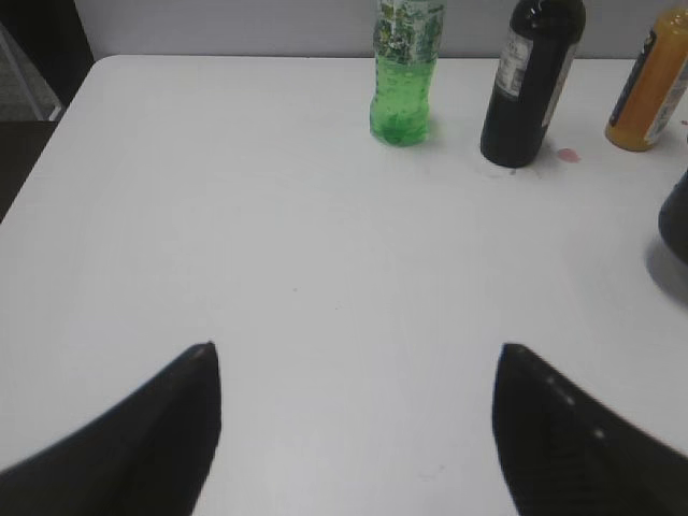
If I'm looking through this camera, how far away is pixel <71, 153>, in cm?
53.5 cm.
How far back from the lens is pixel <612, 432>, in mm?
82 mm.
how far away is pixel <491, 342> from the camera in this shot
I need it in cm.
39.0 cm.
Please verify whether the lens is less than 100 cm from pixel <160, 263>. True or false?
True.
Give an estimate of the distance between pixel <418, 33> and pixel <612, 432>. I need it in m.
0.444 m.
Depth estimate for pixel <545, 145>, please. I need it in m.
0.556 m.
